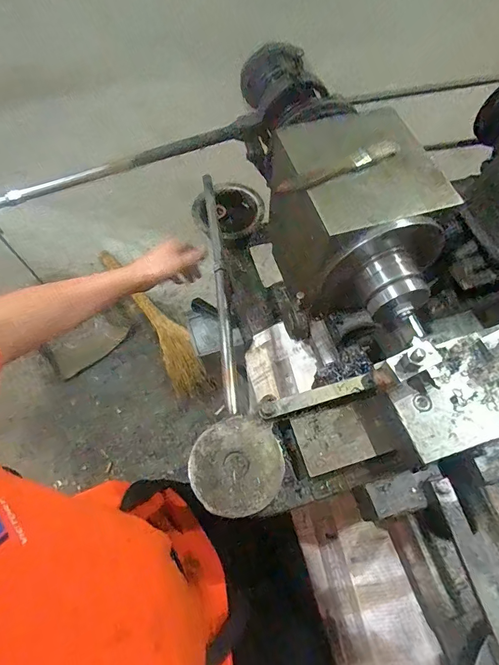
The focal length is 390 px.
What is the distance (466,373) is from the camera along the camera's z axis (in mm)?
425

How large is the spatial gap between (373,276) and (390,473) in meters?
0.219

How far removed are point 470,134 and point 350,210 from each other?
45.1cm

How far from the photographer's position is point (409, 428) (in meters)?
0.399

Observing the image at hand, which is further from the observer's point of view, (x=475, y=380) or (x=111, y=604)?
(x=475, y=380)

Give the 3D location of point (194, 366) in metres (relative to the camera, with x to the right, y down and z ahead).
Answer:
(-0.198, 0.122, 1.379)

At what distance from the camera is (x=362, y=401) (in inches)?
17.76

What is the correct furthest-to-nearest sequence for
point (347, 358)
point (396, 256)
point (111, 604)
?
1. point (347, 358)
2. point (396, 256)
3. point (111, 604)

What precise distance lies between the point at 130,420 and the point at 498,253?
3.839 feet

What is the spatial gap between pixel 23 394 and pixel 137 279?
1055mm

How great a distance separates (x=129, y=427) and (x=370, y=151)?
3.846 ft

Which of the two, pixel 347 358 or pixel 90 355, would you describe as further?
pixel 90 355

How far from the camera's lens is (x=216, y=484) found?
399 millimetres

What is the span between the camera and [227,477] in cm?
40.3

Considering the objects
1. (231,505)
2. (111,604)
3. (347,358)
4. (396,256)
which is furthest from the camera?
(347,358)

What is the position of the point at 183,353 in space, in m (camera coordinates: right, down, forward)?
(-0.244, 0.077, 1.415)

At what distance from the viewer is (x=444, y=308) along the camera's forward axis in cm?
67.5

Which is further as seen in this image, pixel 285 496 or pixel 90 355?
pixel 90 355

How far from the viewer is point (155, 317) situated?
4.877 feet

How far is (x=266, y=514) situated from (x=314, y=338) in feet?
0.789

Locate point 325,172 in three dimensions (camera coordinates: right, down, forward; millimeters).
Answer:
(83, -175, 421)

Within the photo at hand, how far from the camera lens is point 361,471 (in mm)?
427

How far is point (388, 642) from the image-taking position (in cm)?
45.7
